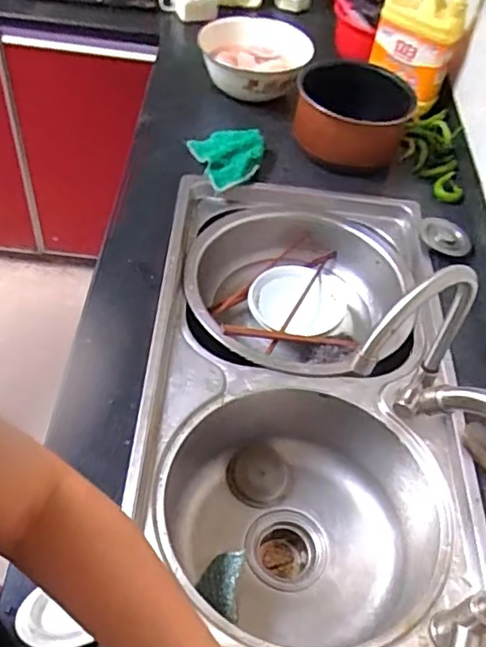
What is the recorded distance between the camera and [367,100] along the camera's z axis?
105.3 cm

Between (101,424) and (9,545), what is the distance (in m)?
0.36

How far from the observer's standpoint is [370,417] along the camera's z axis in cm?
76.6

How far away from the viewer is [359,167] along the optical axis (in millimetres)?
1052

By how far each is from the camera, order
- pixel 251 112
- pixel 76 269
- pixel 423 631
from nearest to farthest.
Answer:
pixel 423 631, pixel 251 112, pixel 76 269

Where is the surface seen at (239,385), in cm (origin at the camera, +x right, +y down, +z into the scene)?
(-0.4, 8.2, 76.5)

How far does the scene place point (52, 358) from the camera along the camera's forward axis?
1879mm

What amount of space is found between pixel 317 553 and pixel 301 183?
618 millimetres

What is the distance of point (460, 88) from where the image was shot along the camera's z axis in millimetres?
1174

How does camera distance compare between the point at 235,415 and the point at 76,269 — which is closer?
the point at 235,415

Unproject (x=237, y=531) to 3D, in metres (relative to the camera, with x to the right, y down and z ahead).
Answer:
(-0.008, 0.292, 0.814)

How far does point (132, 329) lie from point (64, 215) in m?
1.04

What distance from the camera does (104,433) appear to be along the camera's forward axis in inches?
28.24

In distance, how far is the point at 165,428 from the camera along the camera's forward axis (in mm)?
704

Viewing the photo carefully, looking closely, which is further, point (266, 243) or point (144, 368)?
point (266, 243)

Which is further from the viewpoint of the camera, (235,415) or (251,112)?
(251,112)

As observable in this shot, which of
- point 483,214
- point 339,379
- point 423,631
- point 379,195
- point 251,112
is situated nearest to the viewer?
point 423,631

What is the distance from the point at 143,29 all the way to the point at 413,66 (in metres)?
0.61

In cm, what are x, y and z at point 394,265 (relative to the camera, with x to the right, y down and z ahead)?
(23.5, -8.7, 94.2)

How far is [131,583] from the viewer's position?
0.35m

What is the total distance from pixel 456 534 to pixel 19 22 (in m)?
1.27

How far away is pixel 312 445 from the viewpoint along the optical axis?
84.8 centimetres

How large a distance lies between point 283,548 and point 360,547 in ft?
0.36
